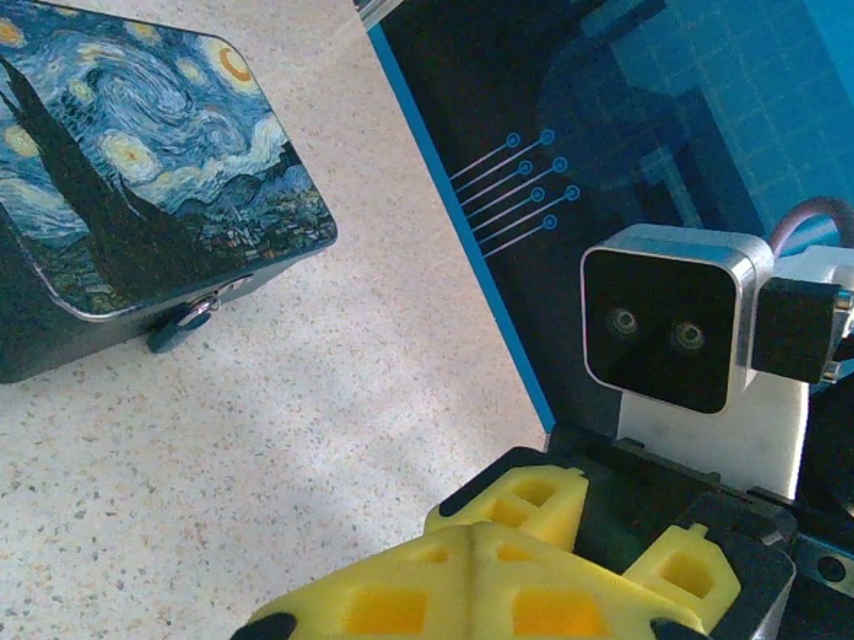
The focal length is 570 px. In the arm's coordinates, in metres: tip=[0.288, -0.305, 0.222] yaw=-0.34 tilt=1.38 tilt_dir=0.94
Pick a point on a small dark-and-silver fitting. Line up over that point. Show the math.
Small dark-and-silver fitting: pixel (186, 317)
Spot straight below the gripper: left of the picture
Offset right in the picture ~ -0.002 m
Offset up in the picture ~ 0.157 m
Picture right, in the arm's axes = (cos(yaw), sin(yaw)) = (cos(-0.34), sin(-0.34)) = (0.943, -0.333)
Picture up, in the arm's axes = (-sin(yaw), cos(yaw)) = (0.333, 0.943)
Move = offset right * picture right + offset up * picture up = -0.002 * (0.943, -0.333) + 0.157 * (0.333, 0.943) = (0.050, 0.149) m
New position = tip + move = (0.288, -0.305) + (0.050, 0.149) = (0.338, -0.156) m
Distance to move = sqrt(0.050**2 + 0.149**2) = 0.157 m
Lined up to begin with (within 0.02 m)? 0.157 >= 0.02, so no
